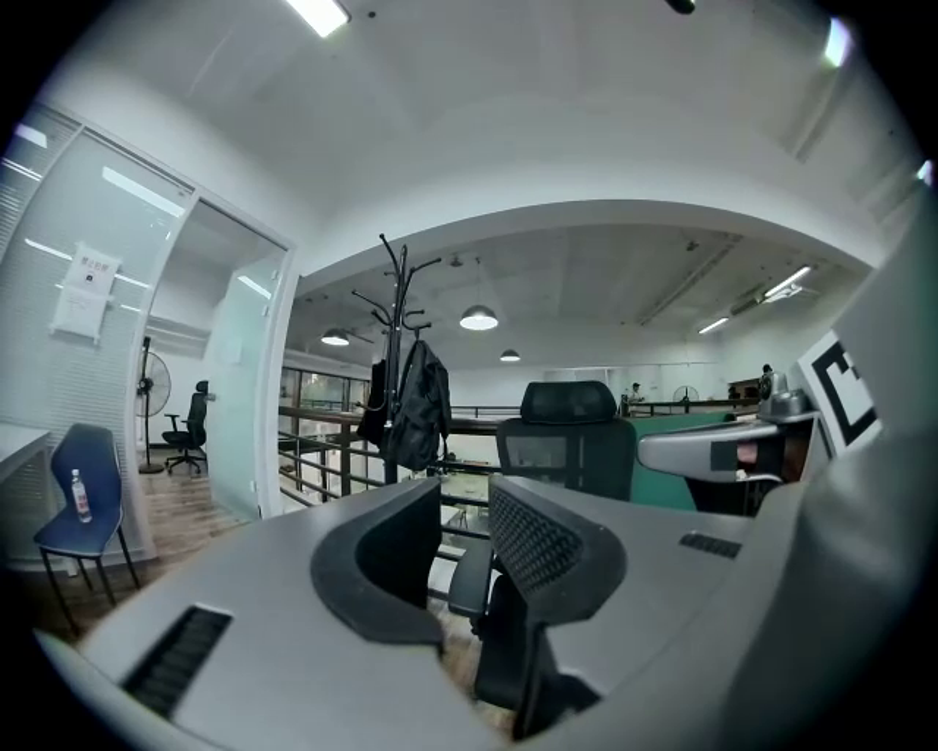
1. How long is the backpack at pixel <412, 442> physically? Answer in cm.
Best guess, 35.8 cm.
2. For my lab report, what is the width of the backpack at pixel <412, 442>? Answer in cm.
Best guess: 16.5 cm.
